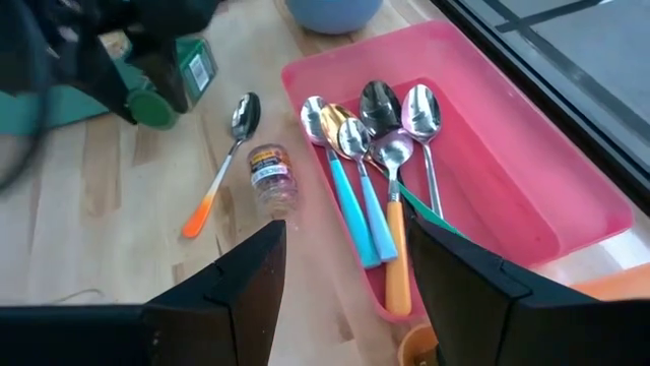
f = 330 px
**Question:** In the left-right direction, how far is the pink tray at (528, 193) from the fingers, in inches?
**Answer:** right by 7.0in

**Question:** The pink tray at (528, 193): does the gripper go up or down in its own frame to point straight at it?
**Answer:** down

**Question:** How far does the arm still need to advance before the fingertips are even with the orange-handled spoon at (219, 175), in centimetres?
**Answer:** 22.5cm

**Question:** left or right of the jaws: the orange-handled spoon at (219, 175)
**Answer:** left

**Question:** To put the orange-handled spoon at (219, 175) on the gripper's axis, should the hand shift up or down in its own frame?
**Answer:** down

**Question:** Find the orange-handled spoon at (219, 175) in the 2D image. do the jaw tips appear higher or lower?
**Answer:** lower

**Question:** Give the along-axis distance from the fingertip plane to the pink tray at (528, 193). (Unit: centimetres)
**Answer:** 18.4cm

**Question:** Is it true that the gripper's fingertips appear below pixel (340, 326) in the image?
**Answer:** no

